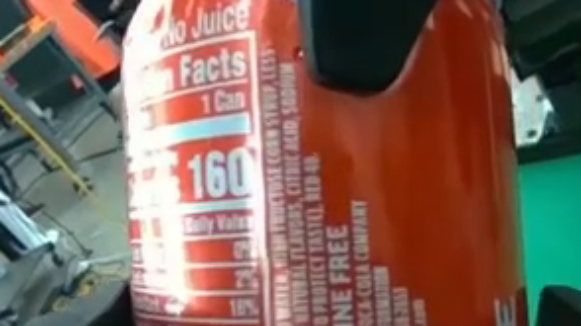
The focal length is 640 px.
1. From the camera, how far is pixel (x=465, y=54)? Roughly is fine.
approx. 9cm
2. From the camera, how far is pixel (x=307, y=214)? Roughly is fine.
approx. 8cm
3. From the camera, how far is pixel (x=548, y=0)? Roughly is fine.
approx. 46cm
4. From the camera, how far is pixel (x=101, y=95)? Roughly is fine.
approx. 487cm
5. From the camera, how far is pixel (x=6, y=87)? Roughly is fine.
approx. 440cm
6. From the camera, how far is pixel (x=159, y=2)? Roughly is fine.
approx. 9cm
